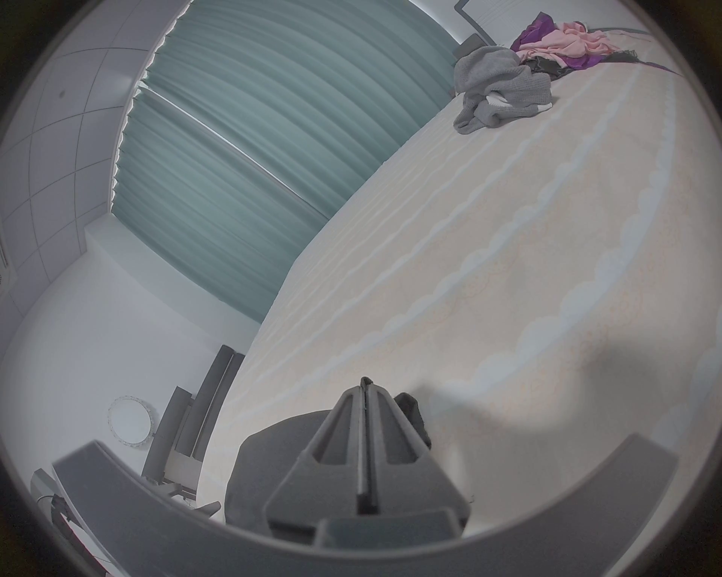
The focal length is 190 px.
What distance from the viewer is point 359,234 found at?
16.21 inches

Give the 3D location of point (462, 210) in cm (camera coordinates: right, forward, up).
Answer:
(10.3, 17.5, 7.9)

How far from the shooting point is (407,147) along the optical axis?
736mm

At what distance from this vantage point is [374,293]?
0.715 ft

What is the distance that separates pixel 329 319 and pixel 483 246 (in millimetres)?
211

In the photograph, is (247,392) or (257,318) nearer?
(247,392)

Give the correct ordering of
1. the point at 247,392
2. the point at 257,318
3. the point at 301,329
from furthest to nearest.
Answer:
1. the point at 257,318
2. the point at 247,392
3. the point at 301,329

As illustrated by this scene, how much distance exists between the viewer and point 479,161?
0.199m

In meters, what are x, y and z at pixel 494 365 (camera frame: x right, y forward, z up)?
(0.068, 0.083, -0.039)

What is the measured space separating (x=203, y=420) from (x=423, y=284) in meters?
2.193

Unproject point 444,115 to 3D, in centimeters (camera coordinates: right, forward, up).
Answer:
(33.6, 57.9, 69.0)

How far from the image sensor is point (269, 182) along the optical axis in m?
1.318

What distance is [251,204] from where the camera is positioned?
1416mm

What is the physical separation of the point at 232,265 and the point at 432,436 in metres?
2.201

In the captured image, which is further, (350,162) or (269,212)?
(269,212)

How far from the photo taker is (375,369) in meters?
0.148

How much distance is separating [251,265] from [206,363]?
1240 mm

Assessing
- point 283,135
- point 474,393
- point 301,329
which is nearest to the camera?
point 474,393

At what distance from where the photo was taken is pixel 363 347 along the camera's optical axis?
17.7cm

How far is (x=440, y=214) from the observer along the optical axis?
205 mm

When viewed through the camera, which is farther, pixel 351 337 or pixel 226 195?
pixel 226 195

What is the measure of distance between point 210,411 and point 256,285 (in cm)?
135.7

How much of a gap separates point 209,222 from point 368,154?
1520mm
